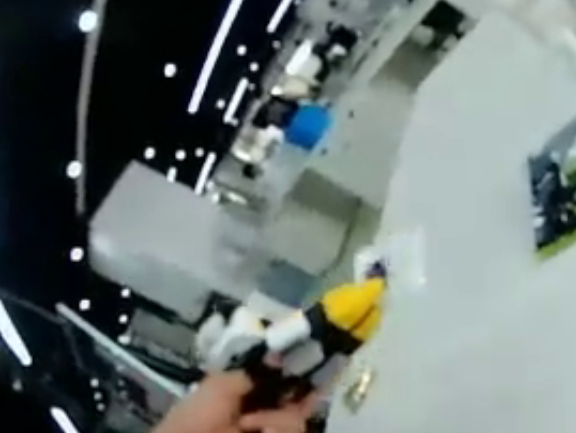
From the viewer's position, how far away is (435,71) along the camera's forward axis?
1.089m

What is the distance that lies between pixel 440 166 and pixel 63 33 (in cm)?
316.1

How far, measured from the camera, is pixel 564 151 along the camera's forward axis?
37.0cm

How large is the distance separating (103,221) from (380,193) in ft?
9.541

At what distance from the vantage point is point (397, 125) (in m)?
2.717

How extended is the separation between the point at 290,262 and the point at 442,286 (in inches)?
144.07

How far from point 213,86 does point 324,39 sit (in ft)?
4.931

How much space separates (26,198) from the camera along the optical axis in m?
3.445

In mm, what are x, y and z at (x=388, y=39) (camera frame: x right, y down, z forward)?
(613, -1244, 2882)

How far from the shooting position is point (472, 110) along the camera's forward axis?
2.235 feet

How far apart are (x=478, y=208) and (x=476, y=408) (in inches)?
9.81

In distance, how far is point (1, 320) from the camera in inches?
133.01

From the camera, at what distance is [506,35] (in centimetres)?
72.4

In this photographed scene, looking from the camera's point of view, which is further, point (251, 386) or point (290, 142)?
point (290, 142)

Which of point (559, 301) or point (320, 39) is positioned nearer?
point (559, 301)

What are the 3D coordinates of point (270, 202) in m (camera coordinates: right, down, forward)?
(-0.144, -0.119, 3.757)

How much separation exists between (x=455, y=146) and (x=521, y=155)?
0.713 ft

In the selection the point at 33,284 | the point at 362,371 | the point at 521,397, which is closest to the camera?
the point at 521,397

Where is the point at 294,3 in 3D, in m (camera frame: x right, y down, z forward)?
(-0.056, -2.707, 5.229)

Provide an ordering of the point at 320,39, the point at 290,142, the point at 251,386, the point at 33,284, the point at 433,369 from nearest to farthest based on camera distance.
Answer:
the point at 251,386 → the point at 433,369 → the point at 290,142 → the point at 33,284 → the point at 320,39

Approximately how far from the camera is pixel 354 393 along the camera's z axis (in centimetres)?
53.3

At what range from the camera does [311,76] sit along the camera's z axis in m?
5.176

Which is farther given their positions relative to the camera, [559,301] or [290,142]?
[290,142]
